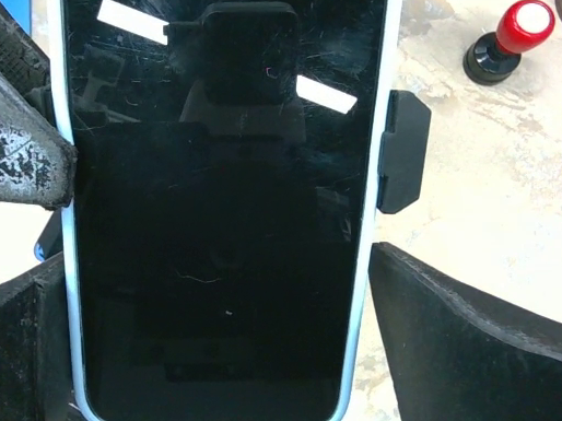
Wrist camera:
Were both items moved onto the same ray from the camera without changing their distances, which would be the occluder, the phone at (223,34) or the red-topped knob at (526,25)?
the phone
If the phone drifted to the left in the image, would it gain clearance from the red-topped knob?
yes
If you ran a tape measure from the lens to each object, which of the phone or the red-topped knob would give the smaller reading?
the phone
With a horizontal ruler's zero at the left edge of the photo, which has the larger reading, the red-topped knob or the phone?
the red-topped knob
